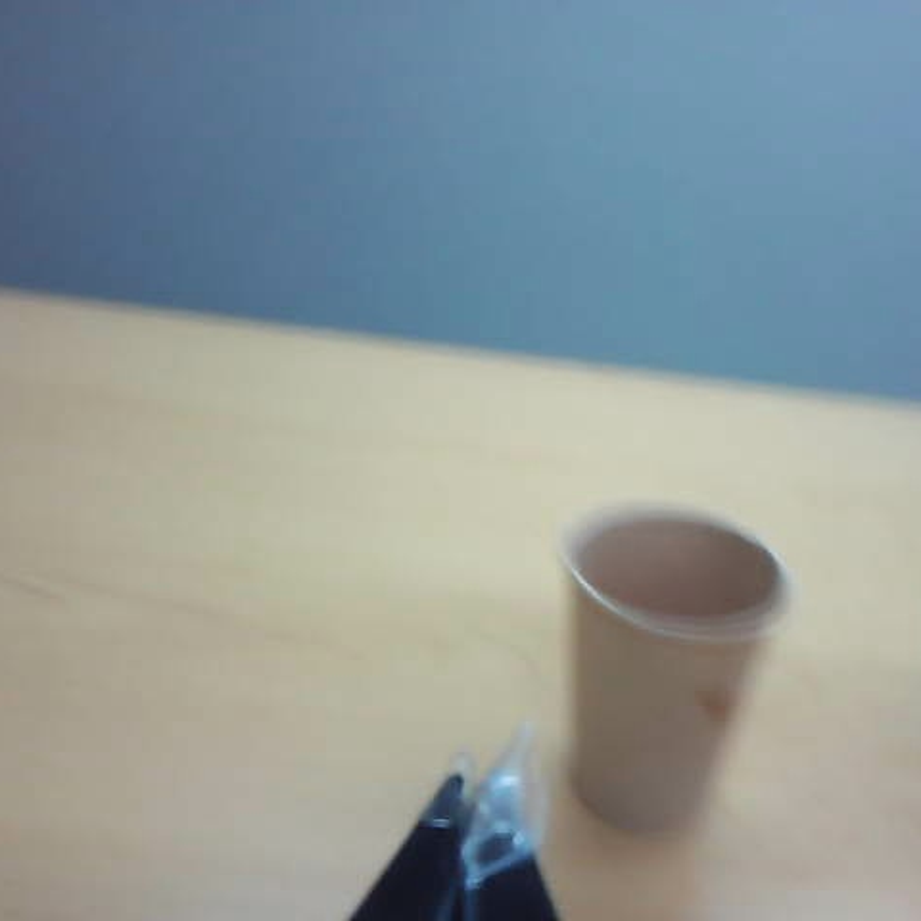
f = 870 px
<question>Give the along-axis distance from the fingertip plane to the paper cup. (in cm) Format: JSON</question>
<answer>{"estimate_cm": 13.5}</answer>
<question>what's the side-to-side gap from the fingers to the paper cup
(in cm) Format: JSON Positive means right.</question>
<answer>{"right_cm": 4.2}</answer>
